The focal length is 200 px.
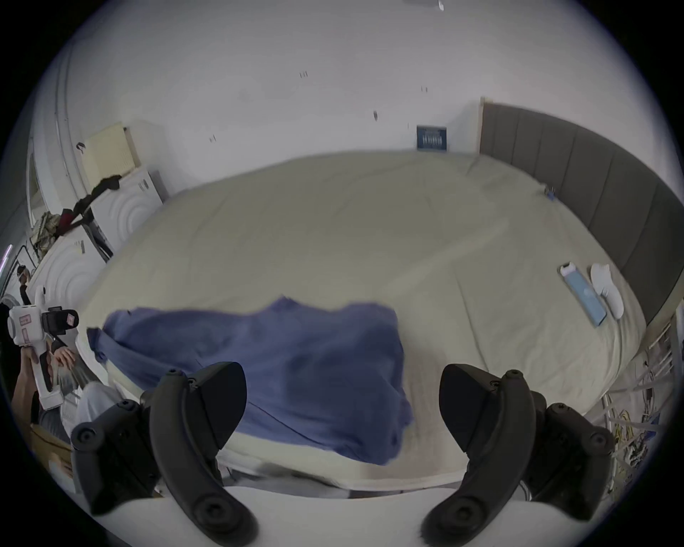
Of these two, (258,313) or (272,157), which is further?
(272,157)

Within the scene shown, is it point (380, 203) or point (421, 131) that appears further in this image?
point (421, 131)

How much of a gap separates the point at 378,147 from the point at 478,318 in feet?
3.460

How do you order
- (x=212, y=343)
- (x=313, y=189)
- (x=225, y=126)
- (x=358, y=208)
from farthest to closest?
(x=225, y=126)
(x=313, y=189)
(x=358, y=208)
(x=212, y=343)

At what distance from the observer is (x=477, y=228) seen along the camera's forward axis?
338mm

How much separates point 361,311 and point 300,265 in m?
0.142

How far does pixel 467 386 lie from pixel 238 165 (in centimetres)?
140.2

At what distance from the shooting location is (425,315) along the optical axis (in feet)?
0.792

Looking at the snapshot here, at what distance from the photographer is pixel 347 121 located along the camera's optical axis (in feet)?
2.854

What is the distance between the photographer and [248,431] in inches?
6.40

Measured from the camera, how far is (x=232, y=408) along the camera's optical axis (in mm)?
70

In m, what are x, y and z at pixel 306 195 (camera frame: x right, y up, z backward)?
(-0.100, 0.217, -0.529)

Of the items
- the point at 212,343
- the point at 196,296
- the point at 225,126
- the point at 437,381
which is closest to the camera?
the point at 437,381

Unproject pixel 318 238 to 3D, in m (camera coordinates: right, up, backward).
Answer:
(-0.045, 0.067, -0.379)

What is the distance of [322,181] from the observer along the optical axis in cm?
59.3

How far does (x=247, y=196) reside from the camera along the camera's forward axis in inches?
24.19

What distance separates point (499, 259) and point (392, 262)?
0.194m

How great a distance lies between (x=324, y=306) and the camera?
272 mm

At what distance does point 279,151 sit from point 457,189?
981mm

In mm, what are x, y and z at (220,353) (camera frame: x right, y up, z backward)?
(-169, -110, -234)

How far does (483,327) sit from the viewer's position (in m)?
0.212

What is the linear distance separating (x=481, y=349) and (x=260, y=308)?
30.3cm

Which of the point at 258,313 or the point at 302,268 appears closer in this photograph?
the point at 258,313
